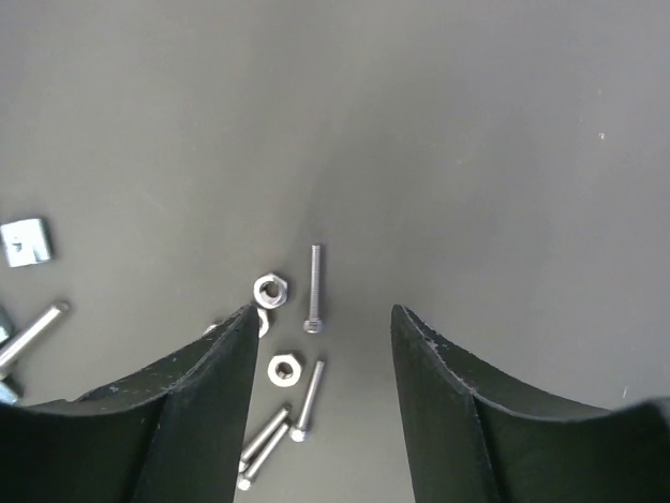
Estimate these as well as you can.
Check: the square nut at (26, 240) nearer than 10 cm to camera? (Y/N) N
How far does the camera sit from the spot at pixel (49, 340)? Answer in a sentence. The camera is separated from the spot at pixel (49, 340) by 18.9 cm.
Please report the distance between the lens and the spot at pixel (302, 289). Answer in a sentence. Seen from the camera, the spot at pixel (302, 289) lies at a depth of 17.2 cm.
